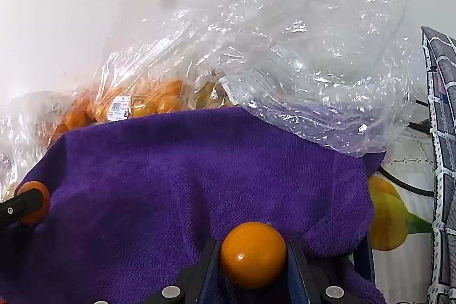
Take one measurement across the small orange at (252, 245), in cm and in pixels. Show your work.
Actual size ~ 3.2 cm
Endpoints: (252, 222), (252, 288)
Apparent size = 288 - 222 = 66 px
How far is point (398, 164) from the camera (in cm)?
17.6
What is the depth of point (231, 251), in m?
0.107
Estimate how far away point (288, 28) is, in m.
0.185
